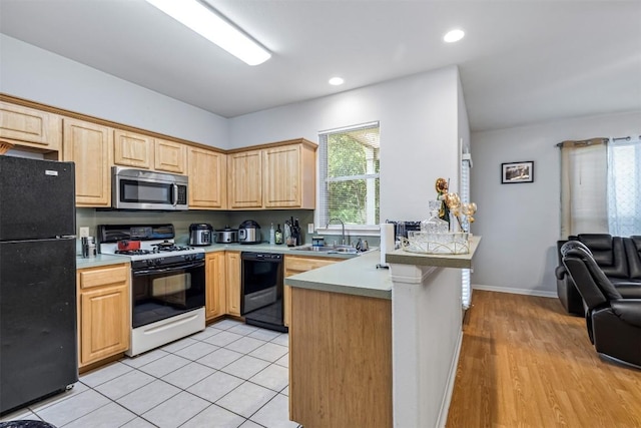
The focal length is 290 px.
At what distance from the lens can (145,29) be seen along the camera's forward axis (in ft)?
7.52

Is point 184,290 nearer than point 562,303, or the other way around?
point 184,290

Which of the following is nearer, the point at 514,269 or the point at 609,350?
the point at 609,350

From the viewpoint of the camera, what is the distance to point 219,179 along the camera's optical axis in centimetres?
402

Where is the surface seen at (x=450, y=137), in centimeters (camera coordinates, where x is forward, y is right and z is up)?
(286, 126, 74)

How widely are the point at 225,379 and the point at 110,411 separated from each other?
74 centimetres

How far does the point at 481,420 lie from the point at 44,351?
2.98 m

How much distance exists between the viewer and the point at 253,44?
2.42 metres

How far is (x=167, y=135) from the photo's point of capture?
344 centimetres

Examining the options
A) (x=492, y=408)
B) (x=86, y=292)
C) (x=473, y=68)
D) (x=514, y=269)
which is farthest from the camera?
(x=514, y=269)

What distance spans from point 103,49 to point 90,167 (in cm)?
105

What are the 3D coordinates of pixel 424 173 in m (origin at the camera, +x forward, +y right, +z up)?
(2.99, 1.05, 0.41)

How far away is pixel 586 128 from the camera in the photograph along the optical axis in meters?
4.47

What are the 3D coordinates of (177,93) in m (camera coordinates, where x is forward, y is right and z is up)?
(3.54, -1.71, 1.44)

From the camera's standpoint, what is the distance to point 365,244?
3.29m

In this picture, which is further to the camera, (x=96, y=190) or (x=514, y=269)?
(x=514, y=269)

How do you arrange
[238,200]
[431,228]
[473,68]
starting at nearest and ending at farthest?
[431,228] → [473,68] → [238,200]

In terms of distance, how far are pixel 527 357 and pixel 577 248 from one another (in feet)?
3.78

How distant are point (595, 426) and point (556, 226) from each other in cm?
367

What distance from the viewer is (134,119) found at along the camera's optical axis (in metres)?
3.28

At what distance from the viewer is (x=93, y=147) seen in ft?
9.01

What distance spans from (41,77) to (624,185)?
7.04m

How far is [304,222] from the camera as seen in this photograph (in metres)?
3.85
